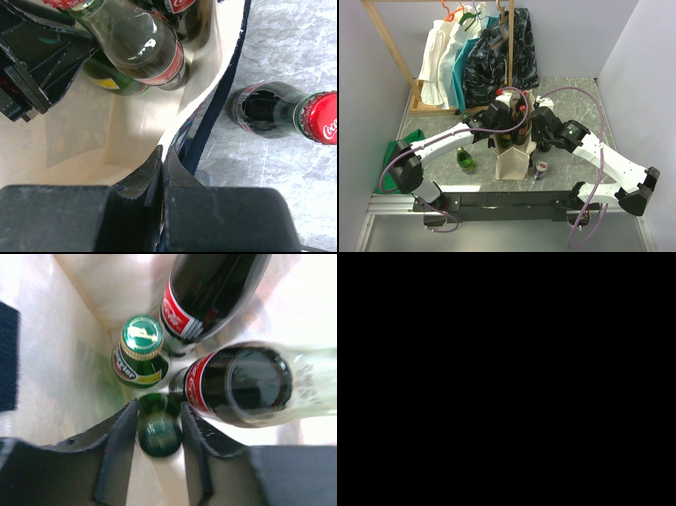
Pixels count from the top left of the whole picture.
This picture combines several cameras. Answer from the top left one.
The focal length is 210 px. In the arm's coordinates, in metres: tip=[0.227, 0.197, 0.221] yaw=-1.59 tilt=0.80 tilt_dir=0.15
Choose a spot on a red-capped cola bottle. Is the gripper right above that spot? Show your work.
Red-capped cola bottle: pixel (279, 112)
Going straight down, the gripper lands at: (190, 124)
Error right in the image ≈ 0.079 m
Error up in the image ≈ 0.028 m
Image right, in the arm's axes = (cos(yaw), sin(yaw)) = (cos(-1.59), sin(-1.59)) = (-0.019, -1.000)
Image up, in the arm's axes = (-sin(yaw), cos(yaw)) = (1.000, -0.019)
Move = error right · image right + error up · image up = 0.079 · (-0.019, -1.000) + 0.028 · (1.000, -0.019) = (0.026, -0.080) m
Goal = tip + move = (0.227, 0.197) + (0.026, -0.080) = (0.253, 0.117) m
Length of the move = √(0.026² + (-0.080)²) = 0.084 m
Lined up (within 0.02 m)? 0.084 ≥ 0.02, so no
